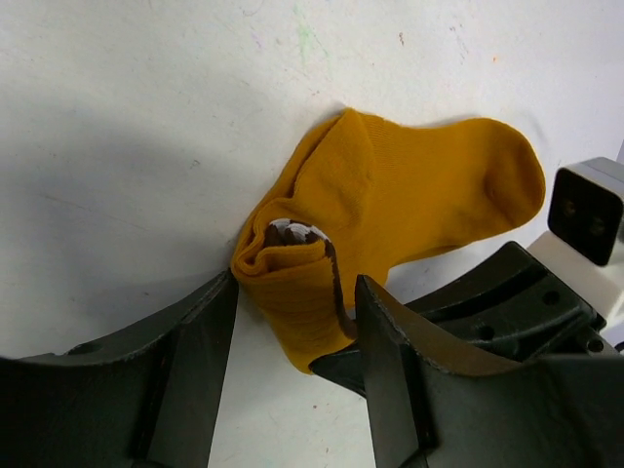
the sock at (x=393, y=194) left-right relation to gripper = right
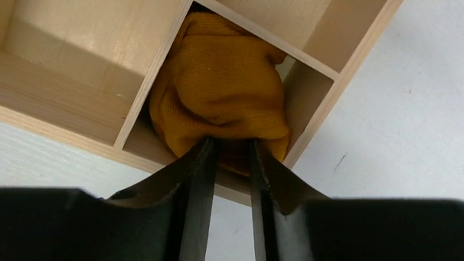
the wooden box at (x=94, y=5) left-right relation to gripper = left
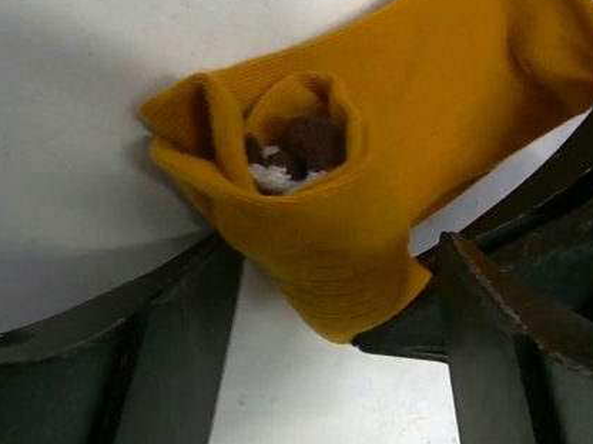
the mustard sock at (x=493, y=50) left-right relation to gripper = right
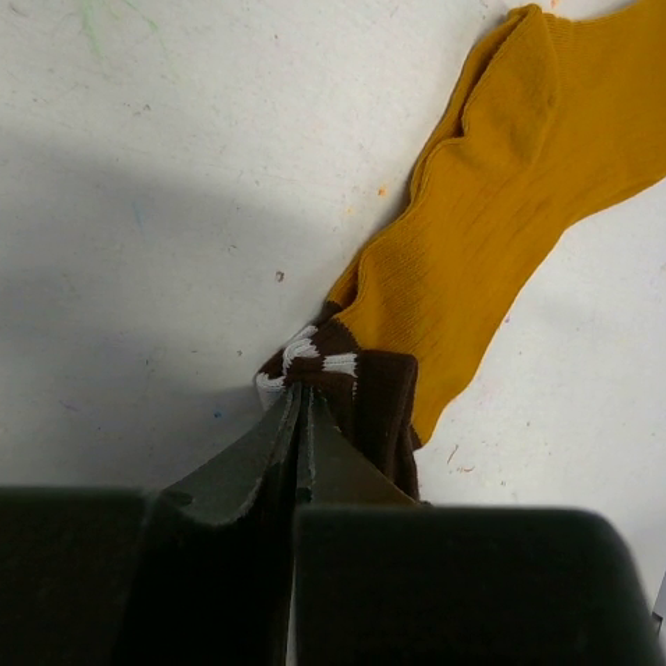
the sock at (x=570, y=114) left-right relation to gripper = right
